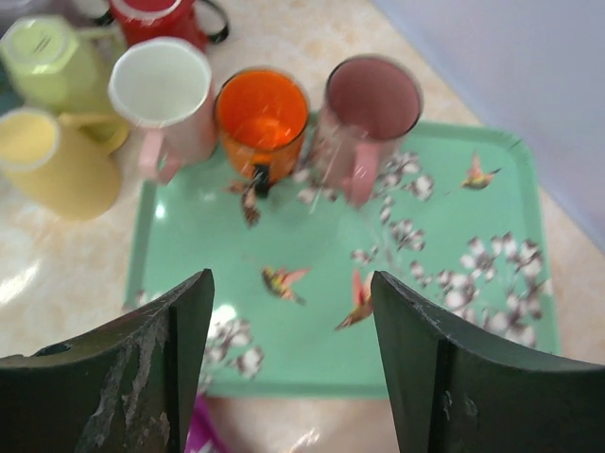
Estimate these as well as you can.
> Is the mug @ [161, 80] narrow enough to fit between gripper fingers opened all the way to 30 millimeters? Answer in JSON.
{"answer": false}
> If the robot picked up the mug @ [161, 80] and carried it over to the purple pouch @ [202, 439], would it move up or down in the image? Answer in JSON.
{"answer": "down"}
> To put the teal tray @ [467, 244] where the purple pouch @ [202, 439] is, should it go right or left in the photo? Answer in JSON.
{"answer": "left"}
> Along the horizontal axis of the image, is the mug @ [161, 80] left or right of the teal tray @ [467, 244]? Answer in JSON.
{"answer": "left"}
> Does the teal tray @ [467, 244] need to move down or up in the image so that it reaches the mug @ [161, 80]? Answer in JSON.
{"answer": "up"}
